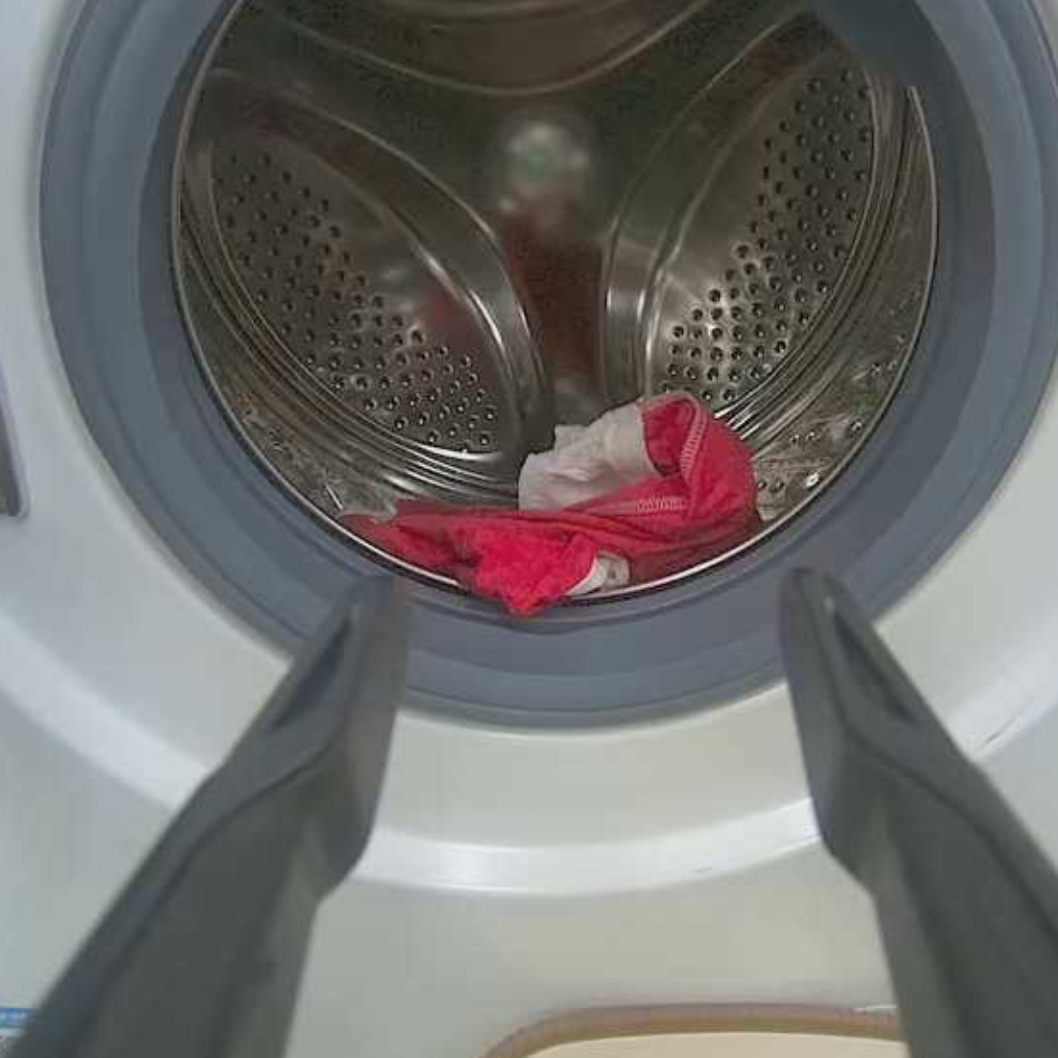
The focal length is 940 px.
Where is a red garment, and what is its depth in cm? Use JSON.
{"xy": [517, 553], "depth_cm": 44.5}
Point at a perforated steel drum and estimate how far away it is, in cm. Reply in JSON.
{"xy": [552, 204], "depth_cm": 66.3}
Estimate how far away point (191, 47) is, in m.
0.28
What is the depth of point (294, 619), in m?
0.39
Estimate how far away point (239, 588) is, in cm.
38.3
